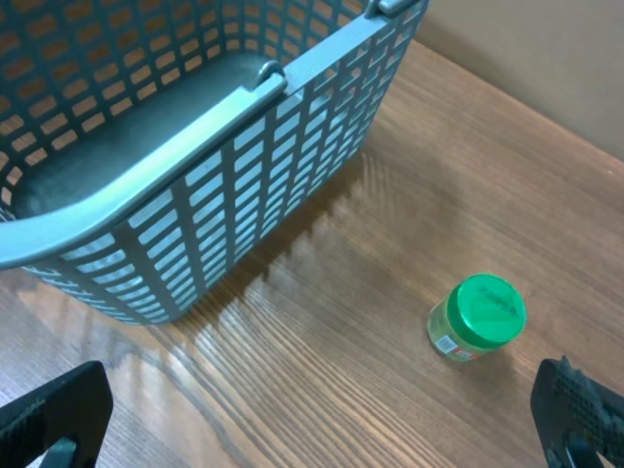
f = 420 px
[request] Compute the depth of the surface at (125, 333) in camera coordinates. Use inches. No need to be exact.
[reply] 16 in
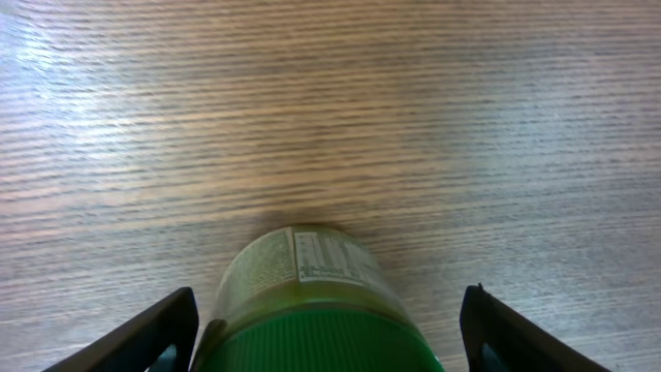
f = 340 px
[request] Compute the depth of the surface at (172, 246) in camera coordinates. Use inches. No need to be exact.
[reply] 5 in
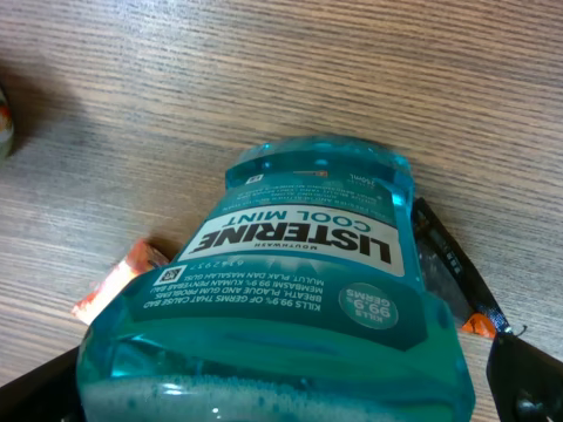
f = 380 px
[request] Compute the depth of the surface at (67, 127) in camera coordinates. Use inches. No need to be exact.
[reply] 8 in
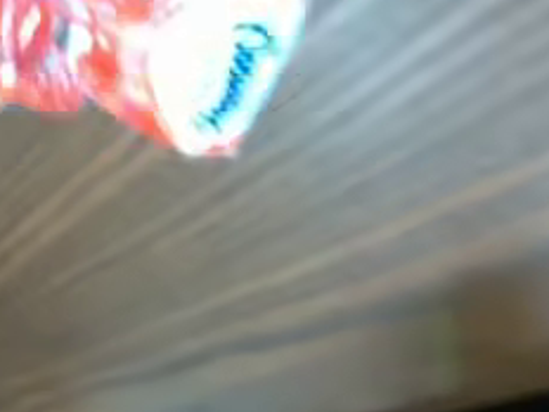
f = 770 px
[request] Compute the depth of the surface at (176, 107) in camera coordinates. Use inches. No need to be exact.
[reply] 5 in
